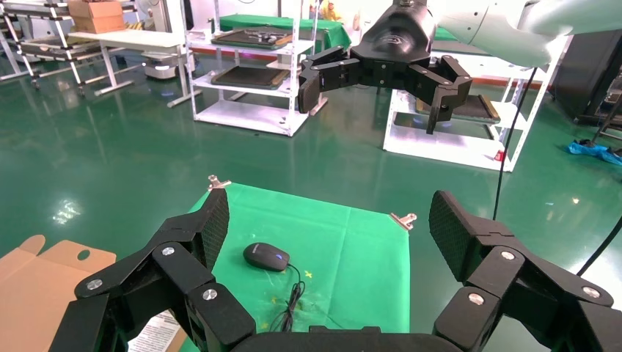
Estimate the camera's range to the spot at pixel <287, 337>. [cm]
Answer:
The spot at pixel <287, 337> sits about 7.1cm away.
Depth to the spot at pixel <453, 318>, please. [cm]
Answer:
Roughly 7.8cm.
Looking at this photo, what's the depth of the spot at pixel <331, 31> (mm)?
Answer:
Estimated at 2823mm.
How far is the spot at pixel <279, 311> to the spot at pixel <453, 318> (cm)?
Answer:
About 62.7cm.
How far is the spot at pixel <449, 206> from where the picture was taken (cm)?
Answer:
Depth: 14.0cm.
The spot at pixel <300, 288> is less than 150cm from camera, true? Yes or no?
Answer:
yes
